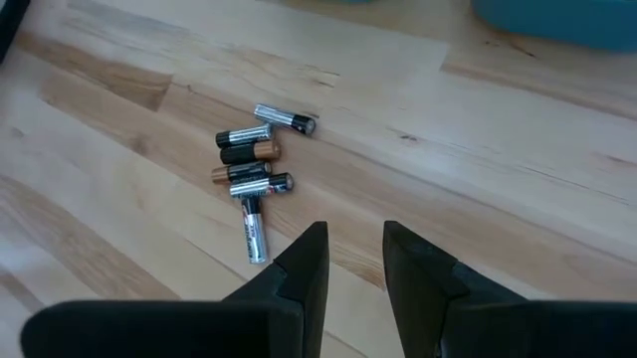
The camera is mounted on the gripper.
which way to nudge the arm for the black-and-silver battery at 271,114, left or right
left
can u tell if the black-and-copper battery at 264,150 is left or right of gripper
left
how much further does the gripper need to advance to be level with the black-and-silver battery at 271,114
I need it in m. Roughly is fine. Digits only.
0.16
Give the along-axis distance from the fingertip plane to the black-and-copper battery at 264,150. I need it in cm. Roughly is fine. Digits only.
15
